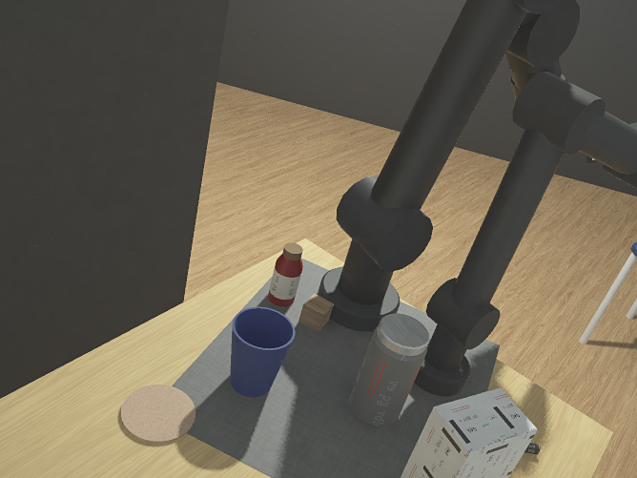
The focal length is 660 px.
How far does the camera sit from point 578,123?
29.63 inches

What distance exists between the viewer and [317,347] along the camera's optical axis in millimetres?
1012

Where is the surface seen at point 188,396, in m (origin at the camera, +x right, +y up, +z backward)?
(-0.171, -0.207, -0.870)

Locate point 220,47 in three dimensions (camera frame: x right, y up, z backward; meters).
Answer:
(-0.182, 0.357, -1.242)

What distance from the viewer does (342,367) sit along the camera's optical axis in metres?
0.988

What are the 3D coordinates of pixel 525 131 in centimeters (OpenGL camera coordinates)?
(25.2, 13.1, -80.4)

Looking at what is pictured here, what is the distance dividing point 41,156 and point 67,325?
0.388 meters

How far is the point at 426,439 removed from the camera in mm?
721

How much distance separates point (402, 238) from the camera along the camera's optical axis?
0.983 metres

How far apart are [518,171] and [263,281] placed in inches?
18.90

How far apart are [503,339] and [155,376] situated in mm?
1848

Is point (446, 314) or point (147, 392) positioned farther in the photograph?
point (446, 314)

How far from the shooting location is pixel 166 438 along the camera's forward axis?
0.808 metres

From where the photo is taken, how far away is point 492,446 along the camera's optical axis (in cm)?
68.0

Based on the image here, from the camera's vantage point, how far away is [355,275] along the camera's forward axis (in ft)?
3.439

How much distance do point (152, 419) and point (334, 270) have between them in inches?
16.53

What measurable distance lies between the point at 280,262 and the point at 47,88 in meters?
0.433

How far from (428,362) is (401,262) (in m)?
0.155

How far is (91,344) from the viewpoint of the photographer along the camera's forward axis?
54.17 inches
